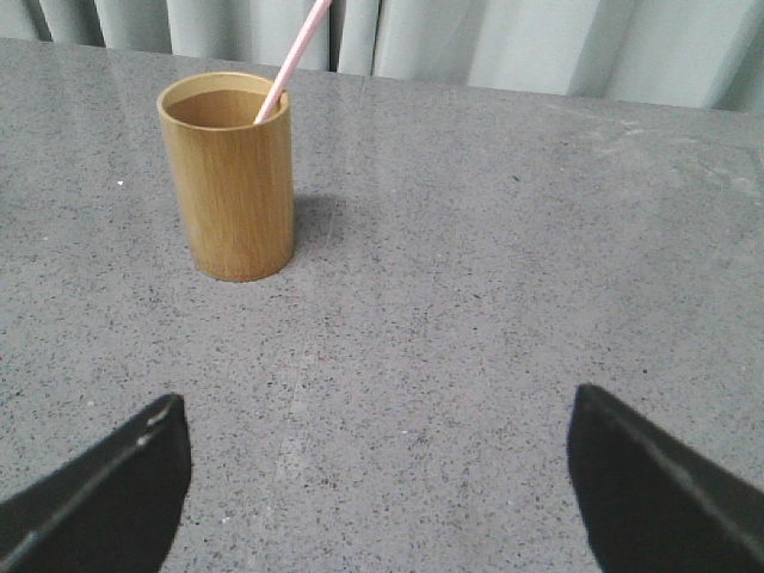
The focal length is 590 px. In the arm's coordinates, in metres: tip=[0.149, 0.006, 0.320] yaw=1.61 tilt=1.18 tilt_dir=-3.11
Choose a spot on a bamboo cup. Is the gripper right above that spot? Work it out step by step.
Bamboo cup: pixel (232, 164)
Spot straight below the gripper: below the picture
Gap right in the picture ≈ -0.093 m
Gap up in the picture ≈ 0.251 m
Picture right, in the arm's axes = (cos(yaw), sin(yaw)) = (cos(1.61), sin(1.61)) = (-0.039, 0.999)
Picture up, in the arm's axes = (-sin(yaw), cos(yaw)) = (-0.999, -0.039)
Move = gap right * picture right + gap up * picture up = -0.093 * (-0.039, 0.999) + 0.251 * (-0.999, -0.039) = (-0.247, -0.103) m
Target = tip + move = (0.149, 0.006) + (-0.247, -0.103) = (-0.098, -0.097) m
Length of the move = sqrt((-0.247)^2 + (-0.103)^2) = 0.268 m
Lined up (within 0.02 m)? 0.268 >= 0.02, so no
